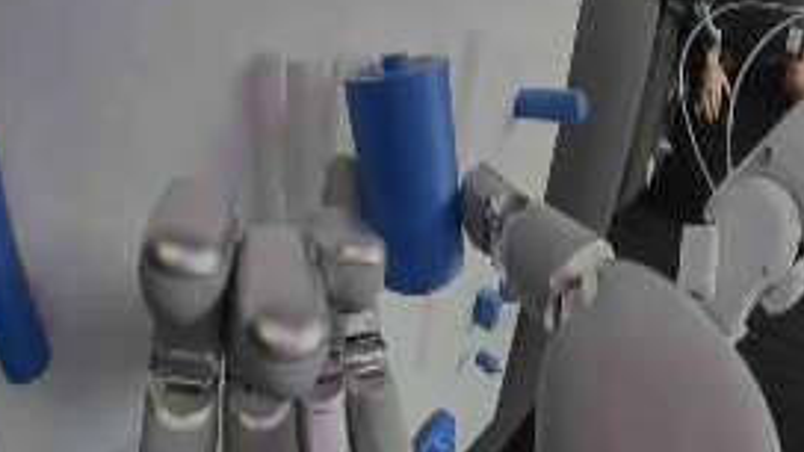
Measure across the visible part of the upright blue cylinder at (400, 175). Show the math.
True span ≈ 3.1 cm
Opposite edges: (360, 179), (457, 171)
Apparent span = √((457 − 360)² + (179 − 171)²) = 97 px
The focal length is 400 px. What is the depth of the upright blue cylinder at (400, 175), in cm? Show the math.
Distance from the camera = focal length × true span / apparent span = 400 × 3.1 / 97 = 12.8 cm
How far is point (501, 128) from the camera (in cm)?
24.3
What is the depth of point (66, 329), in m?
0.091
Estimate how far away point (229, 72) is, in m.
0.109
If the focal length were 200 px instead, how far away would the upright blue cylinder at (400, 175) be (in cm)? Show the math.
Distance from the camera = focal length × true span / apparent span = 200 × 3.1 / 97 = 6.4 cm
